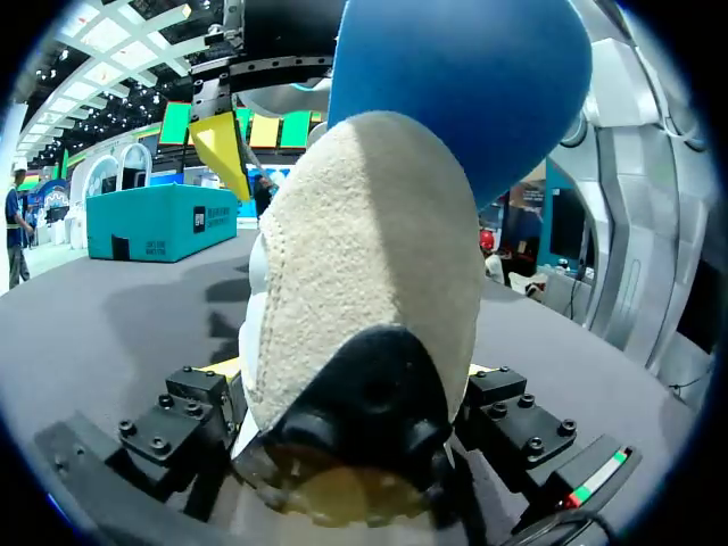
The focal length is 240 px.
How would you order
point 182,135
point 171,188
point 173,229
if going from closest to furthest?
1. point 171,188
2. point 173,229
3. point 182,135

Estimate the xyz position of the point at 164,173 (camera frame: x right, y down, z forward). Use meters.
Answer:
(-5.442, -2.808, 4.771)

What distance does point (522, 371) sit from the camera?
0.145 m

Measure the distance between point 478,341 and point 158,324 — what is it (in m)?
0.290

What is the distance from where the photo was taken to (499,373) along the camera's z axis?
0.243 feet

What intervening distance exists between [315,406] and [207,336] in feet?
0.525

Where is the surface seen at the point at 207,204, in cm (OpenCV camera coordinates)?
(-33.1, -15.2, 44.8)

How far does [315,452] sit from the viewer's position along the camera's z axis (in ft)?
0.135

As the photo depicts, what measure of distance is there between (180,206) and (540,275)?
241.4 centimetres

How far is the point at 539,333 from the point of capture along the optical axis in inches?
8.22

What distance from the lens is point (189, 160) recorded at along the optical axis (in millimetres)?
5123

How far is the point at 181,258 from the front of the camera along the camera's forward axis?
1.193 ft

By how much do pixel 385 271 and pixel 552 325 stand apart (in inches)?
12.39

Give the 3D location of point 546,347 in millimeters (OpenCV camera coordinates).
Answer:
(192, 76, 178)

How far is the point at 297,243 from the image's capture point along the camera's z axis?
51 millimetres

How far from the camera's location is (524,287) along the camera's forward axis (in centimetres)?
181.7

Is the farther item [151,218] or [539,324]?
[151,218]

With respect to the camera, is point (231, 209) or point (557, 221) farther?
point (557, 221)

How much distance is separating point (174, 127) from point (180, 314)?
7.641m

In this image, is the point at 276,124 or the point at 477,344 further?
the point at 276,124

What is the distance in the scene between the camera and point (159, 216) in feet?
1.012

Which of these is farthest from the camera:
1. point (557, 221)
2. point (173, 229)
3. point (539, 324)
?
point (557, 221)

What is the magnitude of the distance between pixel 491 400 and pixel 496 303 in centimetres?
28.8
